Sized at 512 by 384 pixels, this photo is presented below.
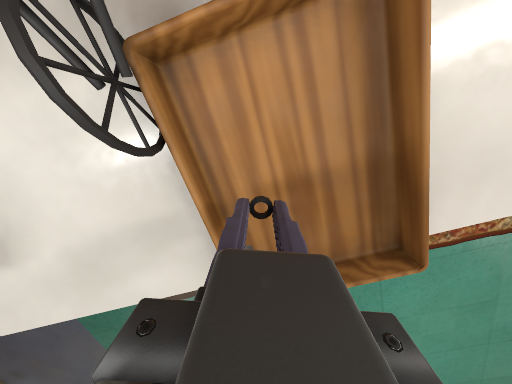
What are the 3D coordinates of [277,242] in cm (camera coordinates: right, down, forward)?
(1.4, 3.3, 12.0)

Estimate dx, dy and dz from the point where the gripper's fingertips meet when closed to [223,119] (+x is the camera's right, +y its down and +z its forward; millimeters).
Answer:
(-41, -96, 36)

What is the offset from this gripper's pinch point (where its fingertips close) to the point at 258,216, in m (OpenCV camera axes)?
(-0.002, 0.008, -0.002)

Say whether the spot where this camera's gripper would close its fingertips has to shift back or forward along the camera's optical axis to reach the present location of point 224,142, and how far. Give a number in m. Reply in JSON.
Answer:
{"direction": "forward", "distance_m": 0.045}

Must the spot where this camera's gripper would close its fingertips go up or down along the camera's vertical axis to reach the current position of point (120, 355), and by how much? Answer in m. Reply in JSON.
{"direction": "down", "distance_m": 0.025}

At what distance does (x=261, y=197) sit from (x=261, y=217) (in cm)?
2.0

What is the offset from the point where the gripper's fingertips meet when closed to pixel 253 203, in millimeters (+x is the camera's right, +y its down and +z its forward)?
(-7, -4, -6)

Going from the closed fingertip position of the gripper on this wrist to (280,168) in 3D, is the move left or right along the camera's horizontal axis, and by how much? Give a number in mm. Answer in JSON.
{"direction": "right", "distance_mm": 25}

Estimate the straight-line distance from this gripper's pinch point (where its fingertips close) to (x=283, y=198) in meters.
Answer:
0.076

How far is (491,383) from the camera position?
196.3 cm

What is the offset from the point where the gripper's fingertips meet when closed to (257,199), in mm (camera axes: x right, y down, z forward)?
(-3, -8, -8)

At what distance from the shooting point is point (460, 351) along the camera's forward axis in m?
1.785

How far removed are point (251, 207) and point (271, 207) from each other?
1.8 cm

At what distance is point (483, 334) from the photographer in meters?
1.695

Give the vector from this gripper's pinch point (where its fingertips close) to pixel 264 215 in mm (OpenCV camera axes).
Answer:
(3, 7, -2)

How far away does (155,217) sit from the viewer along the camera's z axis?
0.258 meters

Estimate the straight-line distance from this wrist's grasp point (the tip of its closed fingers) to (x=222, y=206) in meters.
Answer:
0.089

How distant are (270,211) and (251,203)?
0.062 ft

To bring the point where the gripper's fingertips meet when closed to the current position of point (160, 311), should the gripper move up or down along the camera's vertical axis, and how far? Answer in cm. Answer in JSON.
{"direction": "down", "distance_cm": 2.1}

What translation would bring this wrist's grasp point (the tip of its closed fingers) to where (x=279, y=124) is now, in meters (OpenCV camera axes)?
(0.022, -0.091, 0.037)
